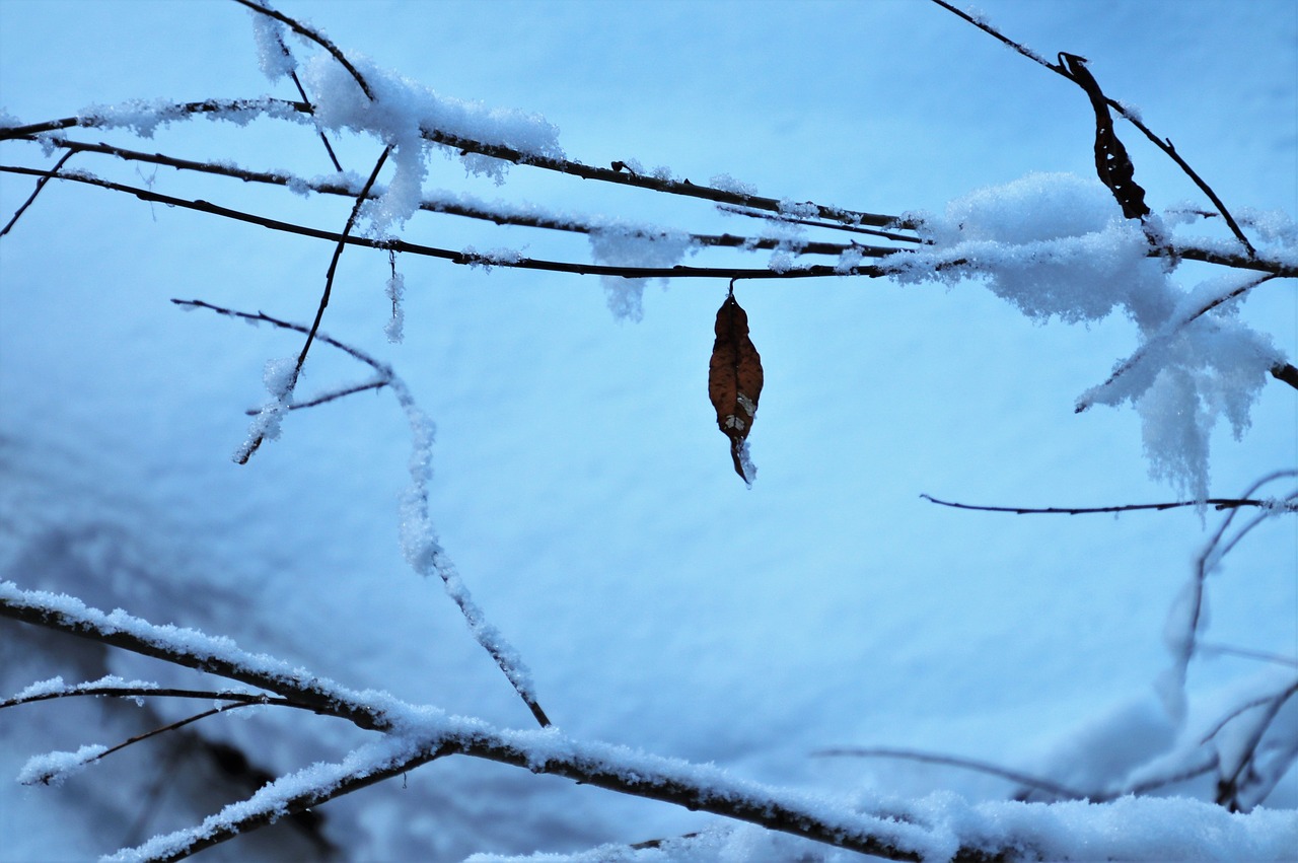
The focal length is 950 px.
Query: The dried brown leaf located at (735, 381) is how far from the camera?
a. 6.9 cm b. 14.7 cm c. 31.4 cm d. 3.2 cm
Result: c
Query: Estimate the real-world distance between the horizontal branch located at (494, 217) and the spot at pixel (624, 247).
a. 2.9 cm b. 4.9 cm
Result: b
Query: Which is at less depth: the horizontal branch located at (494, 217) or the spot at pixel (383, 730)?
a. the horizontal branch located at (494, 217) b. the spot at pixel (383, 730)
Result: b
